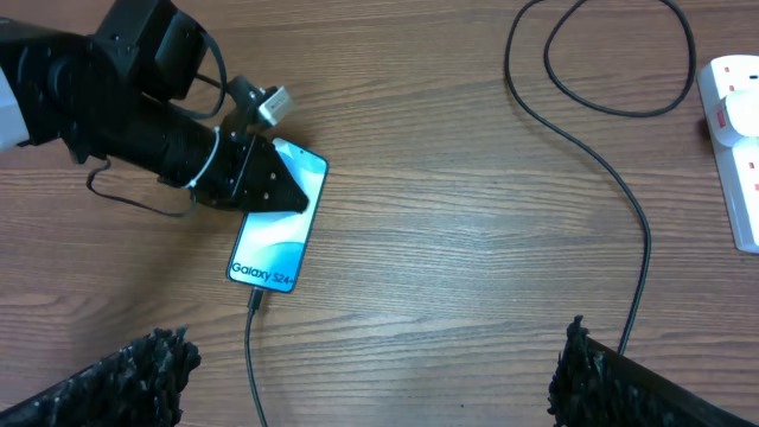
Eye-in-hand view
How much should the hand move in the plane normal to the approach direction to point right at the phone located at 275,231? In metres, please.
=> Move 0.111 metres to the left and 0.123 metres down.
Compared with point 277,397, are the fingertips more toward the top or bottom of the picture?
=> The fingertips are nearer the top of the picture than point 277,397.
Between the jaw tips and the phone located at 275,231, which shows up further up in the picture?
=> The phone located at 275,231 is further up in the picture.
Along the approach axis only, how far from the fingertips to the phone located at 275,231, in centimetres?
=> 30.0 centimetres forward.
